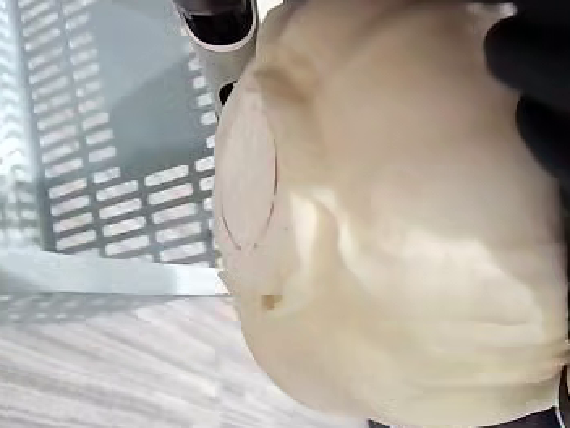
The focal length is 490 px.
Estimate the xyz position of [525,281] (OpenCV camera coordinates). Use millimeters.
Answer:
(46, 13, 87)

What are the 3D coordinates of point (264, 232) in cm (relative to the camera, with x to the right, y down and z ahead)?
(-0.4, 0.4, 10.1)

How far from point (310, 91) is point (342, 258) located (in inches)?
1.31

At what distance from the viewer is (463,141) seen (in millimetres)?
86

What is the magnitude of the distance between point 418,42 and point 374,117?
0.01 meters

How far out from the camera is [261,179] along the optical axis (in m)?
0.10

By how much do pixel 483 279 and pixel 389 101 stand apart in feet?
0.12

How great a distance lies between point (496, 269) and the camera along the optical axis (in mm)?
86

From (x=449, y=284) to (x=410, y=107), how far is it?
0.03 m

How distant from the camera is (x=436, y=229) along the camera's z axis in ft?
0.28

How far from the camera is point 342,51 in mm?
93

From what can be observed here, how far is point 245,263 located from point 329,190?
0.084ft

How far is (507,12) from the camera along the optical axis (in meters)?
0.08

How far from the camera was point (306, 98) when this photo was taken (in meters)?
0.10

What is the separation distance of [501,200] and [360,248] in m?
0.03

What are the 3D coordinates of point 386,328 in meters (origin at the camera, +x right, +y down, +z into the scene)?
(0.020, 0.023, 0.094)

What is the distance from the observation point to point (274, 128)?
9.7cm

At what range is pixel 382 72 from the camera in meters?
0.09
